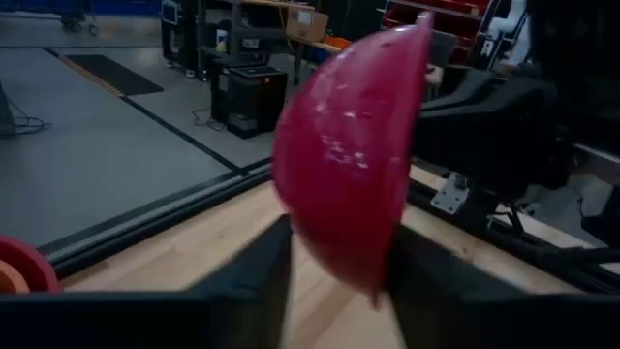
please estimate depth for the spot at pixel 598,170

About 5.7 in from the camera.

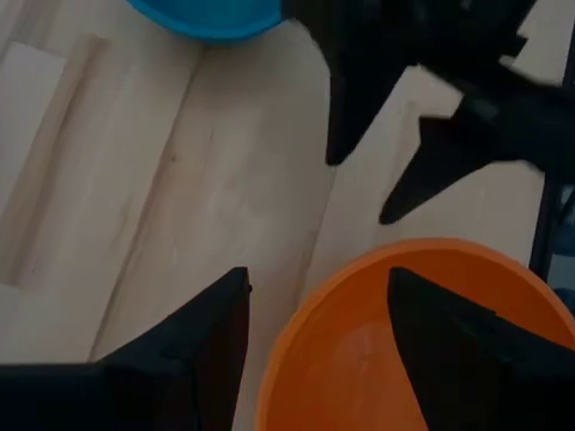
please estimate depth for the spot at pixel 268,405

About 8.4 in from the camera.

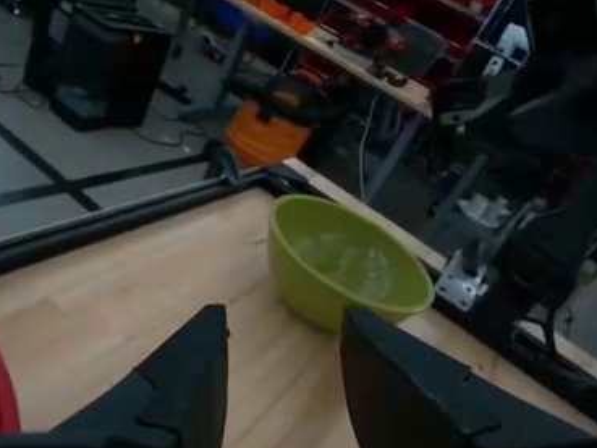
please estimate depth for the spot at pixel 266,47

About 147.7 in from the camera.

